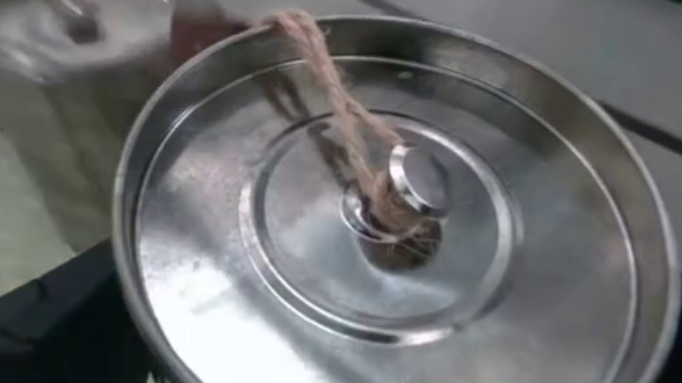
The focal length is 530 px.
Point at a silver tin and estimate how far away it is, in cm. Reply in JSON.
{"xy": [498, 341], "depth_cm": 7.0}
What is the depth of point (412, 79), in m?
0.101
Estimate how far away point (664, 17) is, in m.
2.227
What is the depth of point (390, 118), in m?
0.095
